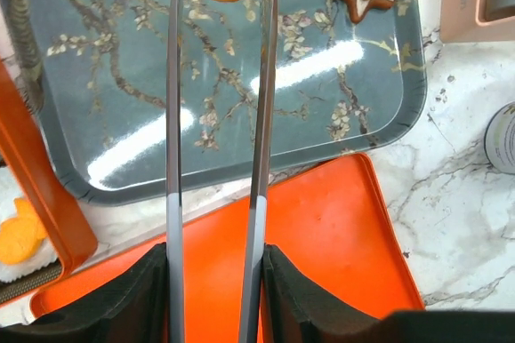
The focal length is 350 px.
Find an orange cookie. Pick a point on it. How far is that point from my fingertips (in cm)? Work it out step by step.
Where the fingertips would meet: at (217, 252), depth ≈ 14.9 cm
Orange cookie: at (18, 243), depth ≈ 28.6 cm
Forward = object depth − fingertip depth = 28.6 − 14.9 = 13.7 cm
Right of the fingertips ≈ -17.1 cm
Down from the fingertips ≈ 1.0 cm
Distance = √(forward² + right² + down²) = √(13.7² + (-17.1)² + 1.0²) = 21.9 cm
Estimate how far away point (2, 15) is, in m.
0.27
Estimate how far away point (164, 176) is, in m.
0.30
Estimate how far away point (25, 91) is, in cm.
28.2
